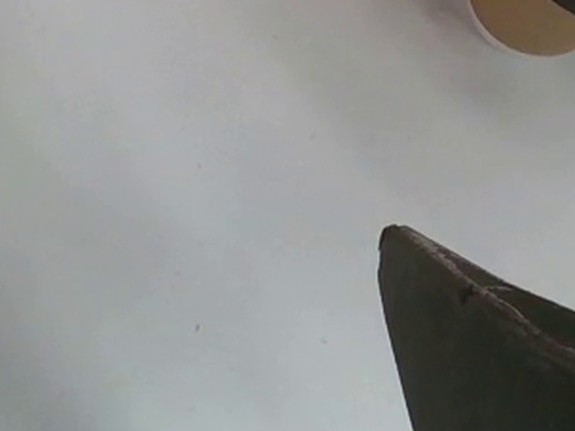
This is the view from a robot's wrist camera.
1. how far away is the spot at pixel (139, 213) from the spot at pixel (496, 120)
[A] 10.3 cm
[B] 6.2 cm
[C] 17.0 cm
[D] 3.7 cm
C
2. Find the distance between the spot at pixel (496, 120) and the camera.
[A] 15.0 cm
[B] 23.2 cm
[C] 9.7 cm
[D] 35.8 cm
D
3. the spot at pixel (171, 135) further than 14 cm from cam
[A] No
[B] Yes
B
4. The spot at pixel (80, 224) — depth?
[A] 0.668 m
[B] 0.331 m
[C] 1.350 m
B
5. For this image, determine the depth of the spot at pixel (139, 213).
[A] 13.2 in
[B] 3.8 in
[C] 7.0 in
A
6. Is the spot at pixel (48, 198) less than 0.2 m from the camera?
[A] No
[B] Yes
A
